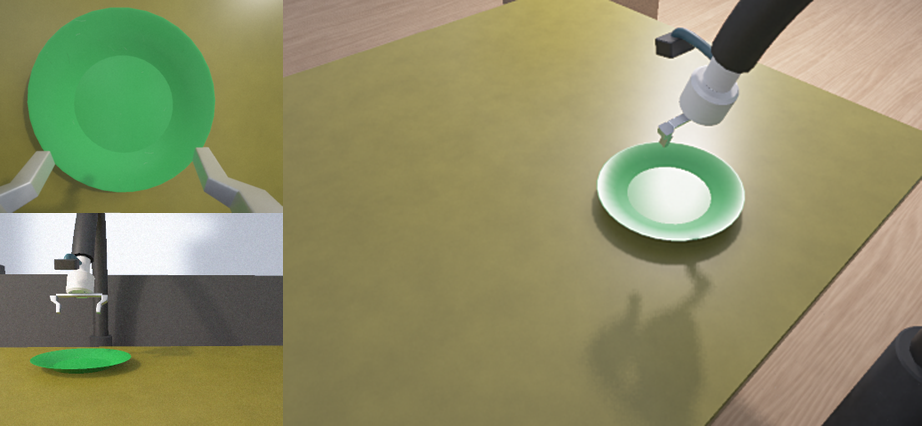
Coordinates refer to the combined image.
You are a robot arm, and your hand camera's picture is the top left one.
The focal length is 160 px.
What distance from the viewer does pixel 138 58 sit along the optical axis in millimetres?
218

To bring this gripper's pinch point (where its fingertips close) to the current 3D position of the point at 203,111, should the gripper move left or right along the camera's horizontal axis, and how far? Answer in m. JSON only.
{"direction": "right", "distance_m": 0.095}

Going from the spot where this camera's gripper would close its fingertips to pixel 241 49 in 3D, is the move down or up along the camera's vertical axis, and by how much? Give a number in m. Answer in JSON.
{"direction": "up", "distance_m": 0.110}

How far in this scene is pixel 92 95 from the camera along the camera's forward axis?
8.88 inches

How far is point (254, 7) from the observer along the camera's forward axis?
21.3 cm

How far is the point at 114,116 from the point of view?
0.231 meters

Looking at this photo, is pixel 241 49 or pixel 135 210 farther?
pixel 135 210

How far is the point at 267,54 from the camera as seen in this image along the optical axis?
0.735ft

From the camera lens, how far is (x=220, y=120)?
0.240 meters

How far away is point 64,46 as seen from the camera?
0.200 meters

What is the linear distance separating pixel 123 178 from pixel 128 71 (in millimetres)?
152

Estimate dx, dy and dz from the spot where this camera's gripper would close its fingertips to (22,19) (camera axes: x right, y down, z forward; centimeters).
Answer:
(-14.2, -14.4, 10.4)

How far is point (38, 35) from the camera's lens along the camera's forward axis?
214mm

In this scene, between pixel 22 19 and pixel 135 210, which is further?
pixel 135 210

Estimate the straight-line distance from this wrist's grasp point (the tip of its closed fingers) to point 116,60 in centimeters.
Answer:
14.8

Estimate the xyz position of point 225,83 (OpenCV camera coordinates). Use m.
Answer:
(0.120, -0.032, 0.230)

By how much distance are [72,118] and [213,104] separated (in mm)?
193

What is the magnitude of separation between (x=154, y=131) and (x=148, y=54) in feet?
0.351

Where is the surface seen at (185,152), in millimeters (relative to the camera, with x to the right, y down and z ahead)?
(63, 65, 228)

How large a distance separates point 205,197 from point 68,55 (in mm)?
295

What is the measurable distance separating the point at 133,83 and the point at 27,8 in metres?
0.164

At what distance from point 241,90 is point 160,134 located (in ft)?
0.432

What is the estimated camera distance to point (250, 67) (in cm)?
22.7

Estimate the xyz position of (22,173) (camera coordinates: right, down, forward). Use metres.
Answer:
(-0.064, 0.036, 0.088)
